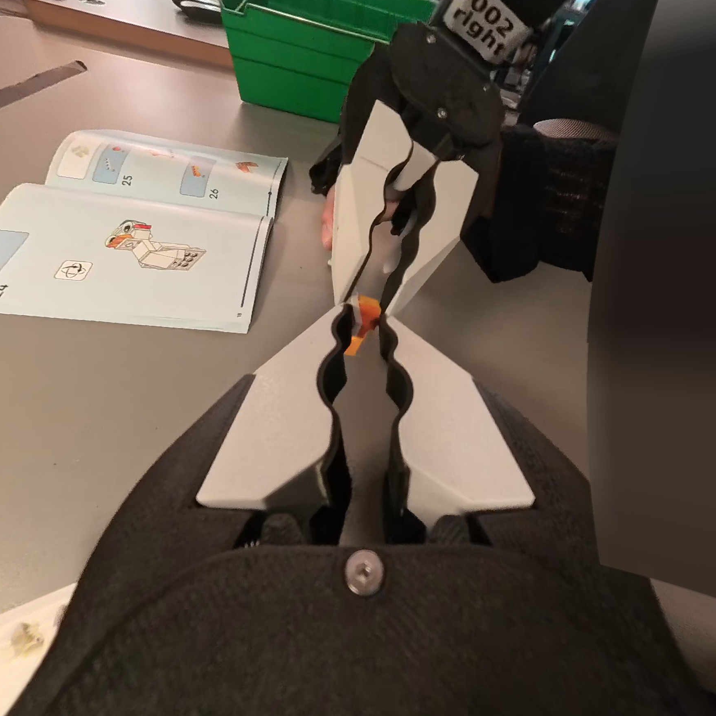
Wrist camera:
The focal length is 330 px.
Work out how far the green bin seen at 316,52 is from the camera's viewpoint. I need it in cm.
I'd estimate 37.1 centimeters.

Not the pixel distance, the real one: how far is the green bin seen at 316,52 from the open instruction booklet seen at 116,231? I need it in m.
0.322 meters or so.

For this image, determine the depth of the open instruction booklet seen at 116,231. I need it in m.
I'd say 0.232 meters.

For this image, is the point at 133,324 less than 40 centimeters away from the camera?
Yes.

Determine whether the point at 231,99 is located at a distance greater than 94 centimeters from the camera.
No.

